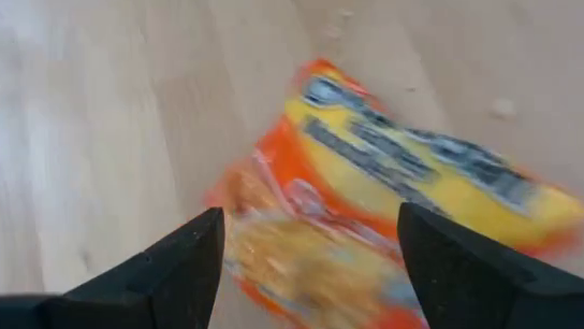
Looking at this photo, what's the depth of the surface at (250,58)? 7.5 inches
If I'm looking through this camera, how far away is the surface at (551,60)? 6.3 inches
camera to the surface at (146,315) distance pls 2.2 inches
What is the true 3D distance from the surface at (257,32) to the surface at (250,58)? 0.6 inches
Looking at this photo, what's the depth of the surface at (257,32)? 7.6 inches
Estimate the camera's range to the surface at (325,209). 5.0 inches
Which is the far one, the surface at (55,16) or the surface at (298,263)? The surface at (55,16)
